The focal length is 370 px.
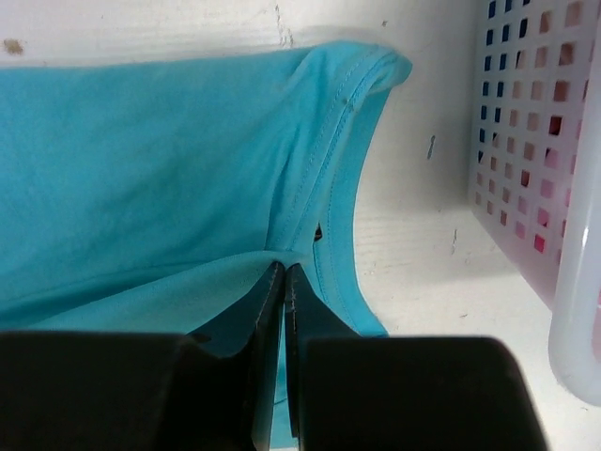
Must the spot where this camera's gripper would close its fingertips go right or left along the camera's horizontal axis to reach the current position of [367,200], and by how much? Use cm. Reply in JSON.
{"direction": "right", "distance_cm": 4.2}

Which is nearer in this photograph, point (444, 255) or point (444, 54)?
point (444, 54)

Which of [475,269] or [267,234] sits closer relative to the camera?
[267,234]

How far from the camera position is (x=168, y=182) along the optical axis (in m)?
0.166

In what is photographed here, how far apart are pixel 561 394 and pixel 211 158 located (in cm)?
31.9

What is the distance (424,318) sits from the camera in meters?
0.233

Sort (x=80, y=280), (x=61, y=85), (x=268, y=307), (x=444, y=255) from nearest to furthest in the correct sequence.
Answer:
1. (x=268, y=307)
2. (x=61, y=85)
3. (x=80, y=280)
4. (x=444, y=255)

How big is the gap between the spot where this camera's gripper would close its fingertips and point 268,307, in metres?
0.052

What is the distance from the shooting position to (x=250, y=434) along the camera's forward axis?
6.8 centimetres

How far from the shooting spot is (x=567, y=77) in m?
0.111

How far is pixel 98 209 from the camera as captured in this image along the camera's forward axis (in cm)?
16.3

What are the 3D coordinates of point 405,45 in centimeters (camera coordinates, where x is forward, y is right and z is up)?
(17.3, 4.9, 8.8)

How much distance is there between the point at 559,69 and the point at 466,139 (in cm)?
8.2

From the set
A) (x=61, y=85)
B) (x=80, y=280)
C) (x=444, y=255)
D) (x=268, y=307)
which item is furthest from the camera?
(x=444, y=255)

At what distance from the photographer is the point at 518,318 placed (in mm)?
250

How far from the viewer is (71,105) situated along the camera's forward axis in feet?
0.491

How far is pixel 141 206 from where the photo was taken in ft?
0.549

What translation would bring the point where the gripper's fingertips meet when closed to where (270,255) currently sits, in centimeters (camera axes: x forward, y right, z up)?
(3.3, -0.8, 0.5)

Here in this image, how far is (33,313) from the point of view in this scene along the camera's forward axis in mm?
174

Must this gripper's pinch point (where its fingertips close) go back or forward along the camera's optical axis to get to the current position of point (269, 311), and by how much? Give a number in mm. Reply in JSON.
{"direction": "back", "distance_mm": 53}

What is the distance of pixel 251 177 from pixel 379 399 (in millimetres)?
150

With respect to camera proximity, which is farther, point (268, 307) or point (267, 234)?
point (267, 234)

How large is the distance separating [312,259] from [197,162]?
0.242 feet

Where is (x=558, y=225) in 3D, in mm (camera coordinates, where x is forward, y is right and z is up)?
(121, 86, 2)

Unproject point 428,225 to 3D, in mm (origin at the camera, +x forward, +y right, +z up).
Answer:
(210, 73, 3)

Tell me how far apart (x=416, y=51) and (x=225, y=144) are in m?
0.101

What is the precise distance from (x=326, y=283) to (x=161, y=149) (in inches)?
4.18
